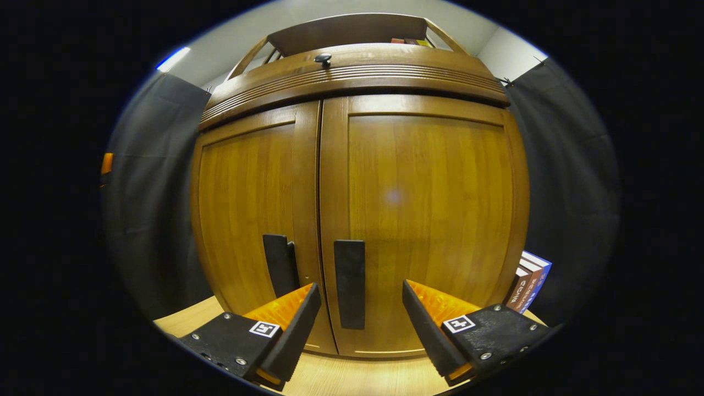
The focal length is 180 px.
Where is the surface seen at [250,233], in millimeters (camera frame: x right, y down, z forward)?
(-157, 54, 231)

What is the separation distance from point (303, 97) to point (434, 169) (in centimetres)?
21.0

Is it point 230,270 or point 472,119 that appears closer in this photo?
point 472,119

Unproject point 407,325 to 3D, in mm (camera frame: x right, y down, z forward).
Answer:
(85, 223, 205)

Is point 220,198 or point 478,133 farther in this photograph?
point 220,198

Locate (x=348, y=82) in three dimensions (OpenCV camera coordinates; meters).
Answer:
(-0.006, -0.188, 0.191)

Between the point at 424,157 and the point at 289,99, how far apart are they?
0.693ft

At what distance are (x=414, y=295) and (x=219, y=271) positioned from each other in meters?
0.343

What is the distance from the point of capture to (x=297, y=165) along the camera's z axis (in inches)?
8.41

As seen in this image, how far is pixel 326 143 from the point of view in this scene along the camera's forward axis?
205 mm

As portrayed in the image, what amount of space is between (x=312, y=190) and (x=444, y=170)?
163 millimetres

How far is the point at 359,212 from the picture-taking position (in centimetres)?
20.6

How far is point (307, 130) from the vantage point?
0.207 m

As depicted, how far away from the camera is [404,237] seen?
0.200 m

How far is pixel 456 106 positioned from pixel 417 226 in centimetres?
19.0

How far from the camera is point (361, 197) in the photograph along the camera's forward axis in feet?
0.673

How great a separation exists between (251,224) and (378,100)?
0.268m

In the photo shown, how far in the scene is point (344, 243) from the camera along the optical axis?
0.619ft

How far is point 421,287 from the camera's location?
0.396 feet

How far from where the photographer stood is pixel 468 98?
0.170 meters
